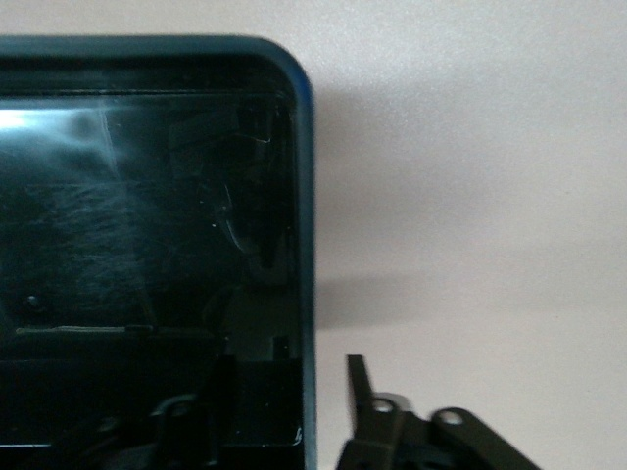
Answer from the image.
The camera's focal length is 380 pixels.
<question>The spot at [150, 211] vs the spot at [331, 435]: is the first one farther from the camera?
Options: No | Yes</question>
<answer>No</answer>
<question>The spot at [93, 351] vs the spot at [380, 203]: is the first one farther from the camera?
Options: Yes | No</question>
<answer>Yes</answer>
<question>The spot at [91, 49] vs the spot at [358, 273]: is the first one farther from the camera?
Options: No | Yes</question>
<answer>No</answer>
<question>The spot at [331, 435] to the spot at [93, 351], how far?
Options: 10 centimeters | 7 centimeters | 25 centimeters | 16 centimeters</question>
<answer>16 centimeters</answer>
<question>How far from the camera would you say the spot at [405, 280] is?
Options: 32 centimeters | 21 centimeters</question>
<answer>21 centimeters</answer>
